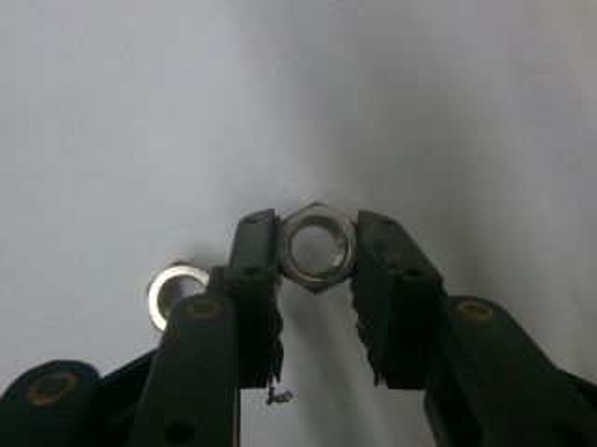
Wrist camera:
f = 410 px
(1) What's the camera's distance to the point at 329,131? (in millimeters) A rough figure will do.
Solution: 131 mm
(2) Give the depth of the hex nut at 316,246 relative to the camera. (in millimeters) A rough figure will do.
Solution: 114 mm
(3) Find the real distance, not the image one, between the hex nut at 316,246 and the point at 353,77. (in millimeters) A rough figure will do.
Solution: 59 mm
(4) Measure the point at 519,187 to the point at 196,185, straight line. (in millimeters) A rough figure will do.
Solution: 102 mm
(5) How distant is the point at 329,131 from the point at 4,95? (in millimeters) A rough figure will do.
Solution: 108 mm
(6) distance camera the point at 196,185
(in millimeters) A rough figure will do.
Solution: 128 mm
